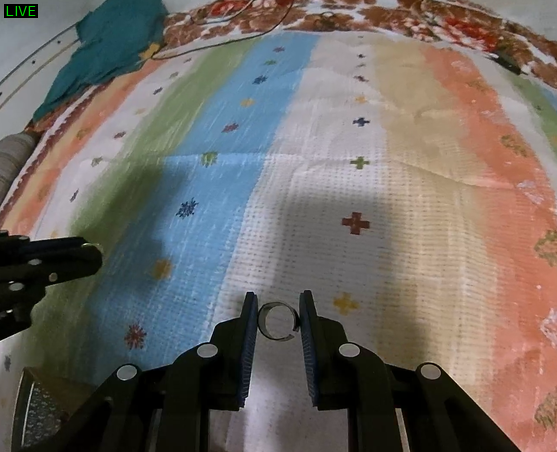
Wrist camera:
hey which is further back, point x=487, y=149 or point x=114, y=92 point x=114, y=92
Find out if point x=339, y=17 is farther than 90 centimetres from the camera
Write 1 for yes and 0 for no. 0
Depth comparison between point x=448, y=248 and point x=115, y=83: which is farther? point x=115, y=83
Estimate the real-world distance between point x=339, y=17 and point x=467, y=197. 56 centimetres
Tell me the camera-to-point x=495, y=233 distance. 16 centimetres
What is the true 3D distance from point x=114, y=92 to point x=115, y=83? 8 centimetres
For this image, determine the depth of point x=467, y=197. 18 centimetres
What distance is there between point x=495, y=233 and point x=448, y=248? 5 centimetres
